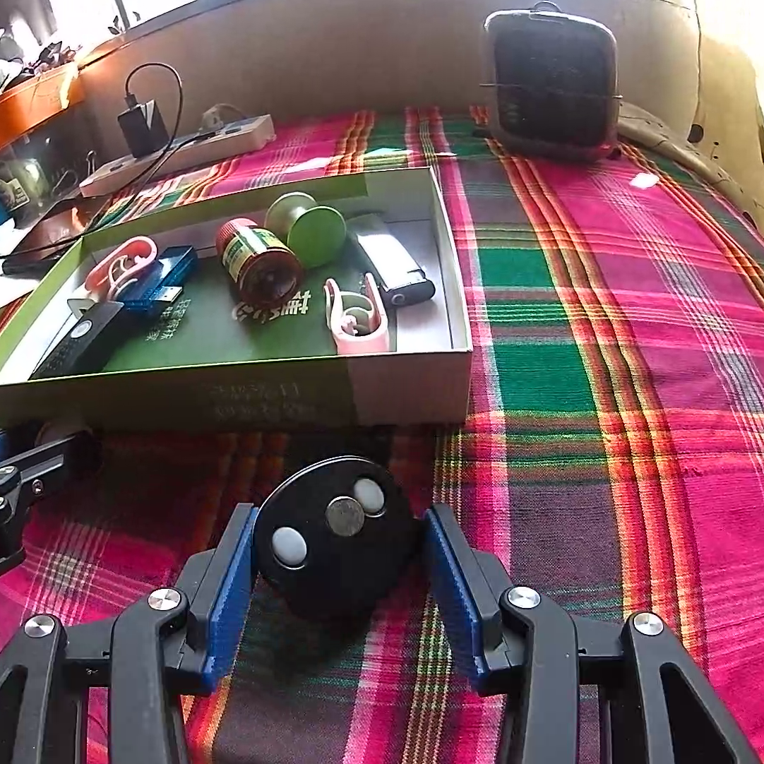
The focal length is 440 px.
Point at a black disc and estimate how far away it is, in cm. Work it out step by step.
Location: (335, 540)
Edge pixels: (278, 590), (397, 483)
Apparent size = √((397 - 278)² + (590 - 483)²) = 160 px
True size ≈ 4.3 cm
Distance = focal length × true size / apparent size = 440 × 4.3 / 160 = 11.8 cm
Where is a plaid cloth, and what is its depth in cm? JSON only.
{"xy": [659, 427], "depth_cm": 12.9}
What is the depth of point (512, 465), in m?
0.13
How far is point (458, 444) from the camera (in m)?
0.14
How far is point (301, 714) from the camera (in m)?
0.10
